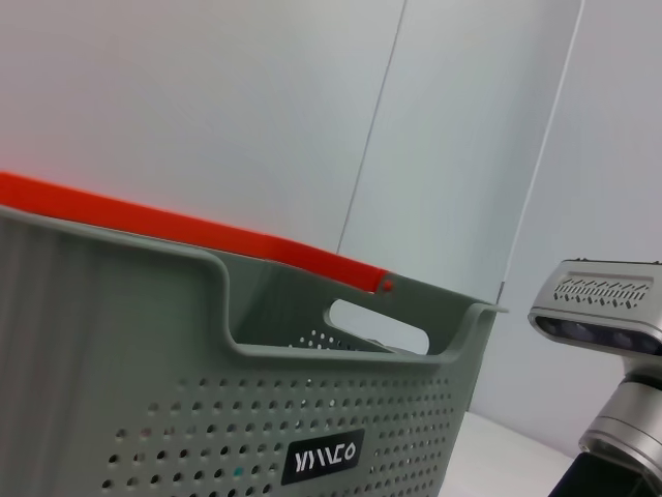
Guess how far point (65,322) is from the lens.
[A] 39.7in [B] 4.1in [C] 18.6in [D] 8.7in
[D]
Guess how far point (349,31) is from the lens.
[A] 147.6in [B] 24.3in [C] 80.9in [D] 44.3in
[B]
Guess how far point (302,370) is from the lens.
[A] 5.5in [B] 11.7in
[B]
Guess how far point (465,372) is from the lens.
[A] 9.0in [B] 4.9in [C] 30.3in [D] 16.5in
[D]
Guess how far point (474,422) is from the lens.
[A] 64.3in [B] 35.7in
[B]
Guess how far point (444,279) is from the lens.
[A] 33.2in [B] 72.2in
[A]
